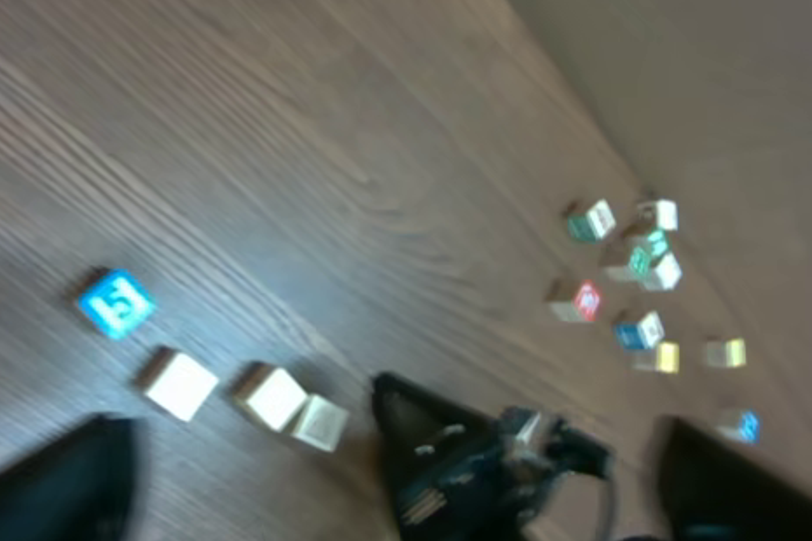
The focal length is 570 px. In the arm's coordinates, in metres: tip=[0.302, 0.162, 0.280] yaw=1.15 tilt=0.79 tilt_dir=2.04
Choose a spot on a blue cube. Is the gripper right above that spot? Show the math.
Blue cube: pixel (117, 306)
Spot straight below the gripper: (109, 350)
Gap right in the image ≈ -0.002 m
Gap up in the image ≈ 0.026 m
Image right, in the arm's axes = (cos(yaw), sin(yaw)) = (cos(1.15), sin(1.15)) = (0.408, 0.913)
Image up, in the arm's axes = (-sin(yaw), cos(yaw)) = (-0.913, 0.408)
Move = gap right * image right + gap up * image up = -0.002 * (0.408, 0.913) + 0.026 * (-0.913, 0.408) = (-0.025, 0.009) m
Target = tip + move = (0.302, 0.162) + (-0.025, 0.009) = (0.277, 0.171) m
Distance to move = sqrt((-0.025)^2 + 0.009^2) = 0.027 m
Lined up (within 0.02 m)? 0.027 >= 0.02, so no
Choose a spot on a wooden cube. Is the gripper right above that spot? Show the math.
Wooden cube: pixel (269, 395)
Spot straight below the gripper: (109, 350)
Gap right in the image ≈ 0.090 m
Gap up in the image ≈ -0.028 m
Image right, in the arm's axes = (cos(yaw), sin(yaw)) = (cos(1.15), sin(1.15)) = (0.408, 0.913)
Image up, in the arm's axes = (-sin(yaw), cos(yaw)) = (-0.913, 0.408)
Move = gap right * image right + gap up * image up = 0.090 * (0.408, 0.913) + (-0.028) * (-0.913, 0.408) = (0.062, 0.071) m
Target = tip + move = (0.302, 0.162) + (0.062, 0.071) = (0.364, 0.233) m
Distance to move = sqrt(0.062^2 + 0.071^2) = 0.094 m
Lined up (within 0.02 m)? 0.094 >= 0.02, so no
